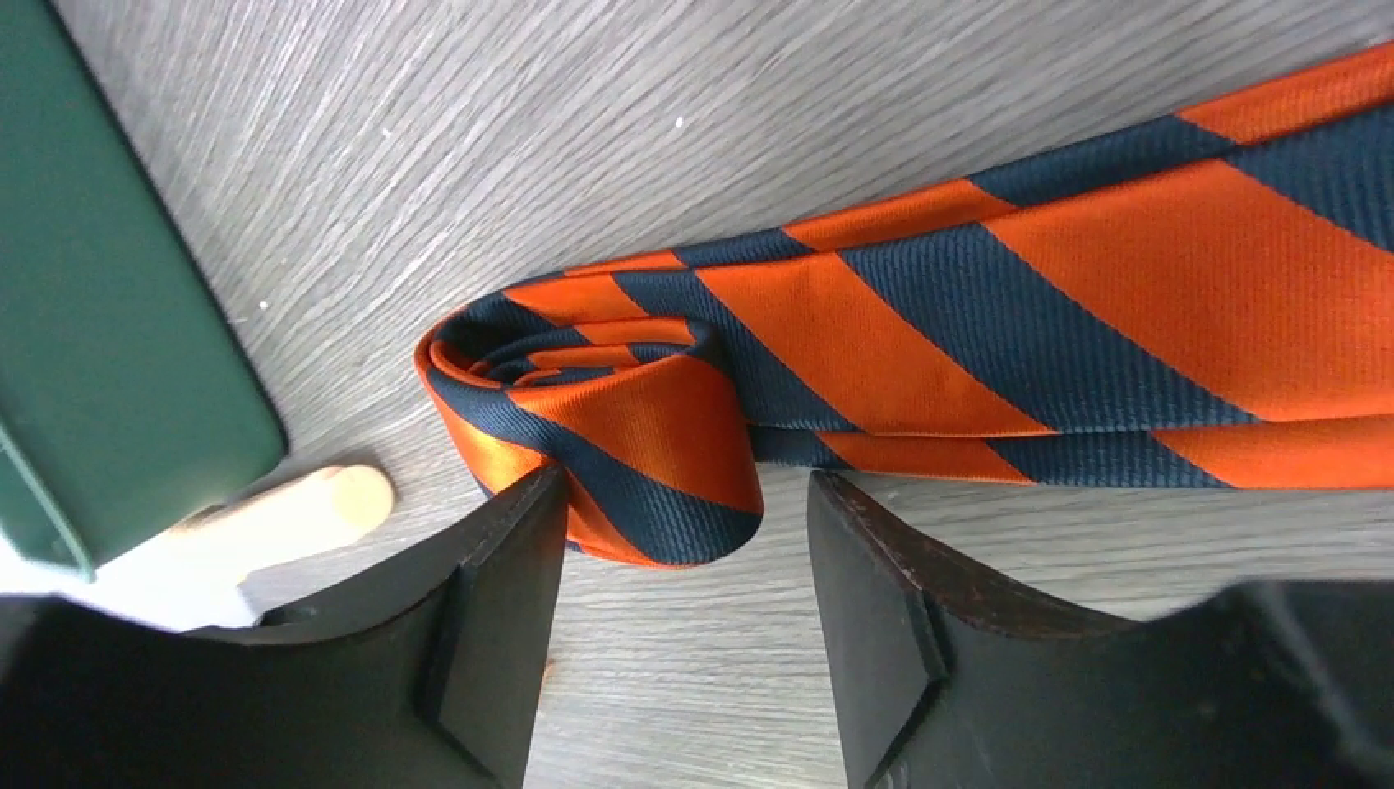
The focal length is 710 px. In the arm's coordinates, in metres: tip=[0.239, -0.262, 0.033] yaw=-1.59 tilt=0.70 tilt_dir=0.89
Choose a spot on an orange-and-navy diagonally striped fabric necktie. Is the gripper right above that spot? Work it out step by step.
Orange-and-navy diagonally striped fabric necktie: pixel (921, 329)
Going straight down, the gripper lands at: (682, 483)
Offset right in the picture ≈ 0.043 m
Offset up in the picture ≈ 0.042 m
Picture right, in the arm's axes = (cos(yaw), sin(yaw)) = (cos(-1.59), sin(-1.59)) = (-0.019, -1.000)
Picture up, in the arm's axes = (-sin(yaw), cos(yaw)) = (1.000, -0.019)
Move = offset right × picture right + offset up × picture up = 0.043 × (-0.019, -1.000) + 0.042 × (1.000, -0.019) = (0.041, -0.044) m
New position = tip + move = (0.239, -0.262) + (0.041, -0.044) = (0.280, -0.306) m
Distance to move = √(0.041² + (-0.044)²) = 0.060 m
Lined up (within 0.02 m)? 0.060 ≥ 0.02, so no
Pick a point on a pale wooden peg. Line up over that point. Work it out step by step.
Pale wooden peg: pixel (304, 503)
Going straight down, the gripper lands at: (682, 483)
Offset right in the picture ≈ -0.175 m
Offset up in the picture ≈ -0.073 m
Picture right, in the arm's axes = (cos(yaw), sin(yaw)) = (cos(-1.59), sin(-1.59)) = (-0.019, -1.000)
Picture up, in the arm's axes = (-sin(yaw), cos(yaw)) = (1.000, -0.019)
Move = offset right × picture right + offset up × picture up = -0.175 × (-0.019, -1.000) + (-0.073) × (1.000, -0.019) = (-0.070, 0.176) m
New position = tip + move = (0.239, -0.262) + (-0.070, 0.176) = (0.169, -0.086) m
Distance to move = √((-0.070)² + 0.176²) = 0.189 m
Already lined up (within 0.02 m)? 0.189 ≥ 0.02, so no
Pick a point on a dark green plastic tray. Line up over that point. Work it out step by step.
Dark green plastic tray: pixel (115, 314)
Going straight down, the gripper lands at: (682, 483)
Offset right in the picture ≈ -0.255 m
Offset up in the picture ≈ -0.009 m (as if seen from straight overhead; perspective puts the point's pixel above the landing spot)
Picture right, in the arm's axes = (cos(yaw), sin(yaw)) = (cos(-1.59), sin(-1.59)) = (-0.019, -1.000)
Picture up, in the arm's axes = (-sin(yaw), cos(yaw)) = (1.000, -0.019)
Move = offset right × picture right + offset up × picture up = -0.255 × (-0.019, -1.000) + (-0.009) × (1.000, -0.019) = (-0.004, 0.255) m
New position = tip + move = (0.239, -0.262) + (-0.004, 0.255) = (0.235, -0.007) m
Distance to move = √((-0.004)² + 0.255²) = 0.255 m
Already lined up (within 0.02 m)? 0.255 ≥ 0.02, so no
